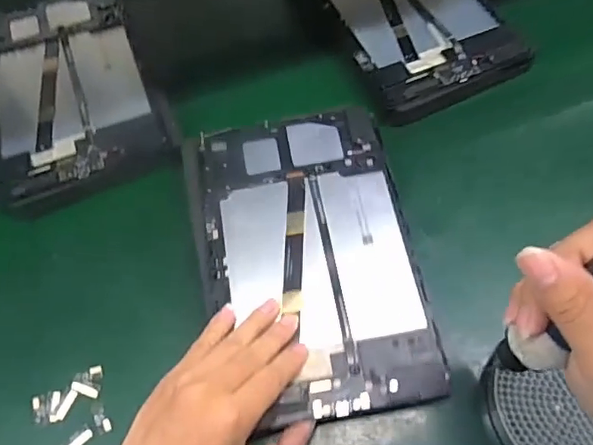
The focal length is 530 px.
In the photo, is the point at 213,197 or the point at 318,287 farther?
the point at 213,197

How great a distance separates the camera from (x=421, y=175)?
0.453 meters

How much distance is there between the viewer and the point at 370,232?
1.302 feet

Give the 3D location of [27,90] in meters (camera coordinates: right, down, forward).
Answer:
(-0.250, -0.122, 0.501)

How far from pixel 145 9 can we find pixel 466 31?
0.377 metres

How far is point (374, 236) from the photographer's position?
0.395 meters

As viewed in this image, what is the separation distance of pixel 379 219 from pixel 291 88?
0.160 metres

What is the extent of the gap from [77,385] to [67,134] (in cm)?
21.9

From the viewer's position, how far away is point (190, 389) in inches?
11.93

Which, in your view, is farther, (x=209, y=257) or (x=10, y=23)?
(x=10, y=23)

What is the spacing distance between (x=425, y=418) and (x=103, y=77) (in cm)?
40.5

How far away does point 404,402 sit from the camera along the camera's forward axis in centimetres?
33.6

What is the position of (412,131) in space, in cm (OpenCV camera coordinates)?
(10.6, -8.2, 47.7)

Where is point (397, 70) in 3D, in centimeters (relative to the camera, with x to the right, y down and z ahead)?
(9.3, -13.8, 48.3)

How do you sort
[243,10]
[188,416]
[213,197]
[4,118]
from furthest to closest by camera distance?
[243,10] → [4,118] → [213,197] → [188,416]

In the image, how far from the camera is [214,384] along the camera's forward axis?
0.989ft

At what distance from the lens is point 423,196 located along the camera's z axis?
441 mm

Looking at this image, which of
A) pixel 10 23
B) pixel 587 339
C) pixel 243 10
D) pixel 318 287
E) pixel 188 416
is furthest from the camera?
pixel 243 10

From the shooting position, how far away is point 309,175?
42.2 centimetres

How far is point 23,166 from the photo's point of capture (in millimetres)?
453

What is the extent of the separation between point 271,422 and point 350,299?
0.326 feet

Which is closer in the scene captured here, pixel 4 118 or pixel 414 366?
pixel 414 366

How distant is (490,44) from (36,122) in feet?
1.378
